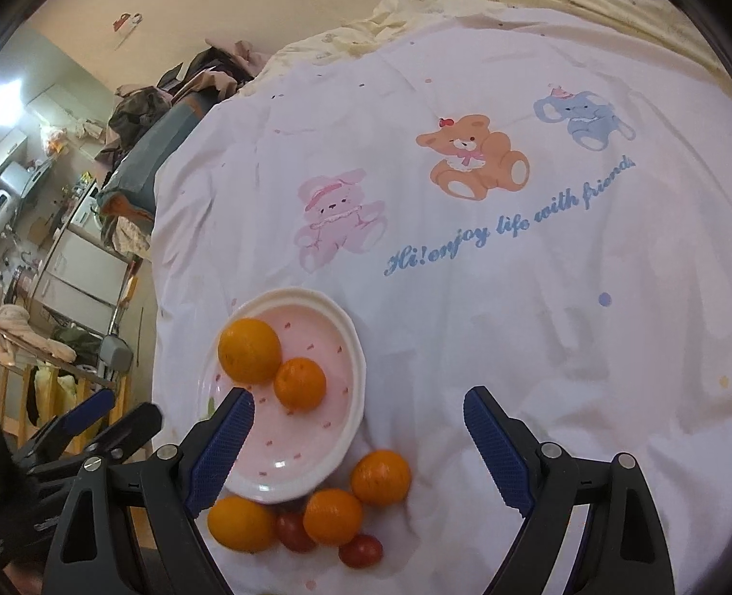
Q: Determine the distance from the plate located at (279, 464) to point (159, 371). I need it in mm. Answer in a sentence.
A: The actual distance between the plate located at (279, 464) and point (159, 371) is close to 220mm.
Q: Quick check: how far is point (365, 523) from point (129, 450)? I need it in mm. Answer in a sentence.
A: Measured in 3D, the distance from point (365, 523) to point (129, 450) is 167mm.
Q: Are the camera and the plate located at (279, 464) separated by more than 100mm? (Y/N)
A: Y.
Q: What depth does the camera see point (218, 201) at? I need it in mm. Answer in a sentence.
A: Point (218, 201) is at a depth of 462mm.
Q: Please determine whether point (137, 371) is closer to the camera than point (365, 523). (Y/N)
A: N.
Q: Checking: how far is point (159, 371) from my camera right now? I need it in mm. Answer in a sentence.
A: Relative to the camera, point (159, 371) sits at a depth of 311mm.
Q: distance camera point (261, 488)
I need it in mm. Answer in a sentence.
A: Measured from the camera, point (261, 488) is 197mm away.
